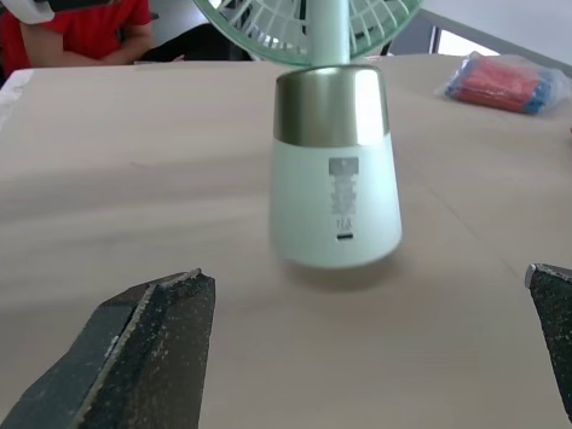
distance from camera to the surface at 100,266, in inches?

roughly 11.7in

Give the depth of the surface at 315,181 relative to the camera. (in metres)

roughly 0.241m

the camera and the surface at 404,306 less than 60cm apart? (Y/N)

Y

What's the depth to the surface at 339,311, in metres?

roughly 0.262m

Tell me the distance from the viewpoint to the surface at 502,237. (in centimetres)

roughly 32.4cm

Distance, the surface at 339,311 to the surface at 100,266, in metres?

roughly 0.147m

